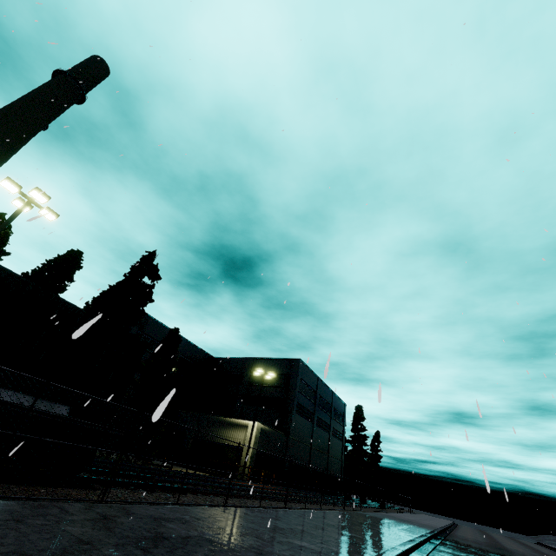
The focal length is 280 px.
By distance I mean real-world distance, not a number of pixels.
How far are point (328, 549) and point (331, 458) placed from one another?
47.0 metres

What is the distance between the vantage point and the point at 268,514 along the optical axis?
33.8ft

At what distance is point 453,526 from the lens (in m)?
36.4

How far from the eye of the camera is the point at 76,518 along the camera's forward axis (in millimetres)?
4969

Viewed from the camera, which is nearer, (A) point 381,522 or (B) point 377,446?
(A) point 381,522

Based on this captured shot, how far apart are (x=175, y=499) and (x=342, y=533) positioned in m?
5.97

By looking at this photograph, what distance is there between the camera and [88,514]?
532 centimetres

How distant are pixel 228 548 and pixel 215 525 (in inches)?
77.0

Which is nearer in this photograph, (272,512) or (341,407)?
(272,512)

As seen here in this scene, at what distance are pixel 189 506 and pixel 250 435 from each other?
20397 millimetres

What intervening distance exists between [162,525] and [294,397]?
33.5 metres

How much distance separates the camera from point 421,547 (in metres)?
12.4

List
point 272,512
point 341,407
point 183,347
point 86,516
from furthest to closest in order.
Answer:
point 341,407
point 183,347
point 272,512
point 86,516

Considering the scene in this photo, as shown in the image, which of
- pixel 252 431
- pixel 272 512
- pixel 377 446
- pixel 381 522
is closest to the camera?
pixel 272 512

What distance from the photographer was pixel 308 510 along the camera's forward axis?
14805 mm

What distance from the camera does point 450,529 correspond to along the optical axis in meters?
29.8

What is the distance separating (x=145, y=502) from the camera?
25.6 ft

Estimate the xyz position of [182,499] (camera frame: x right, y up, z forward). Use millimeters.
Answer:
(-3256, -7568, 9516)

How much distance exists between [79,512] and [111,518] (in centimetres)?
59

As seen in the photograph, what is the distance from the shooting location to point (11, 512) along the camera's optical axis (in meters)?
4.53

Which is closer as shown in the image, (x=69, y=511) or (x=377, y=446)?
(x=69, y=511)

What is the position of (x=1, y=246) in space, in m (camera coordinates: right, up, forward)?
(-26.75, 3.07, 26.88)

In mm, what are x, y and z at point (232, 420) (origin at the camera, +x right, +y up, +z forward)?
(-5001, -15671, 30484)
